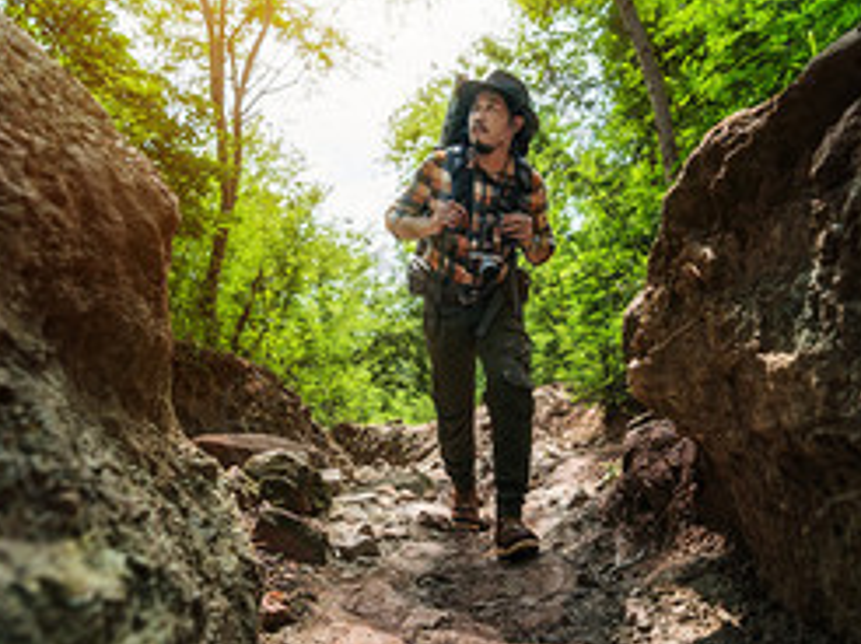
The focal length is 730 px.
How far from the camera would you say the man is?
From where the picture was taken, the man is about 2.61 meters away.
Would the plaid shirt make it through a 0.25 meters-wide passage? True or false?
false
What would the backpack measure tip to tip?
The span of the backpack along its longest direction is 0.69 meters.
Would you mind estimating how wide the green pants is?
The green pants measures 0.34 meters across.
Give the depth of the backpack relative to the camera.
From the lens, the backpack is about 2.66 meters away.
The man: how long?
The estimated length of the man is 1.72 meters.
